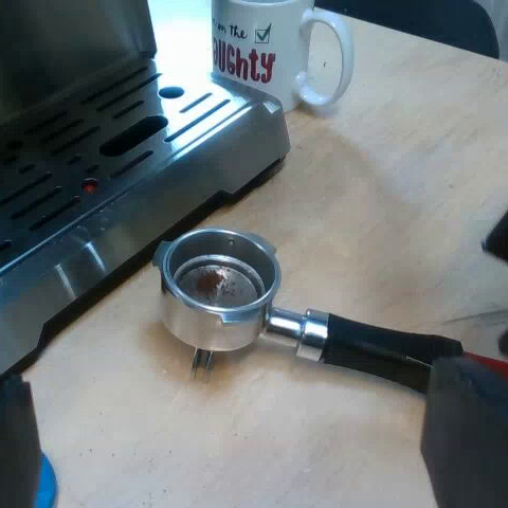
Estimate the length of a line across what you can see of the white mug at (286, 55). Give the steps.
Physical size ≈ 11.3 cm
Endpoints: (213, 55), (352, 55)
Size in pixels = 352 − 213 = 139 px
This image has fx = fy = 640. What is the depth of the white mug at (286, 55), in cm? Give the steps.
Depth = focal length × physical size ÷ size in pixels = 640 × 11.3 ÷ 139 = 52.0 cm
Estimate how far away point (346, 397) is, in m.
0.339
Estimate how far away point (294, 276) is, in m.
0.404
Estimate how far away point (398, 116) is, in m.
0.539
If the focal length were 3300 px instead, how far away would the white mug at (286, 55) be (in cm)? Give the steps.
Depth = focal length × physical size ÷ size in pixels = 3300 × 11.3 ÷ 139 = 268.3 cm
